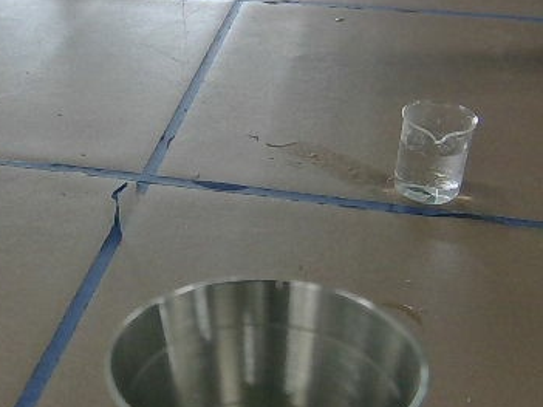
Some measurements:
Operator: how far is the point at [160, 45] from the point at [540, 358] in real life
In millimetres, please.
Robot: 487 millimeters
Operator: how far is the point at [464, 358] from the point at [169, 25] in real life
In millimetres, please.
Robot: 521 millimeters
Operator: how far is the point at [463, 239] from the point at [39, 245] in real life
In millimetres, please.
Robot: 278 millimeters
Operator: Which is nearer to the camera, would you say: the point at [464, 358] or the point at [463, 239]?
Robot: The point at [464, 358], I think.
Operator: In this photo, does the point at [39, 245] lie less than 220 millimeters from the point the shot was taken from?
Robot: nope
Operator: How far away does the point at [540, 358] sit from the point where this was shot (millimetres)?
Robot: That's 403 millimeters.
Operator: What depth would a depth sensor at the camera report for the point at [169, 25] (millimetres)?
Robot: 783 millimeters.
Operator: As seen in the photo, which lies farther from the camera: the point at [160, 45] or the point at [512, 304]?
Robot: The point at [160, 45] is more distant.
